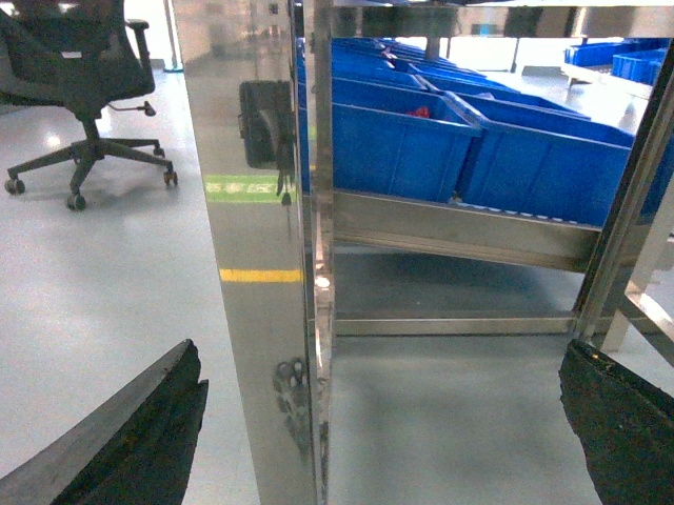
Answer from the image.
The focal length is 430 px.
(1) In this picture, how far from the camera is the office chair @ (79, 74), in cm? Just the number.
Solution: 143.0
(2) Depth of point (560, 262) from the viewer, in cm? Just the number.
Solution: 90.8
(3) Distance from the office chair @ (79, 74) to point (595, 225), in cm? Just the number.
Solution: 163.3
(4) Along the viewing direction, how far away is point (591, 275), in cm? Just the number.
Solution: 88.1
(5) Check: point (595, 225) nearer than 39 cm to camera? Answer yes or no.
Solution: no
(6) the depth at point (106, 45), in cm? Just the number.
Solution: 149.1
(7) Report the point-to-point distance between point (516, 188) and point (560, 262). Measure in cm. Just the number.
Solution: 18.9
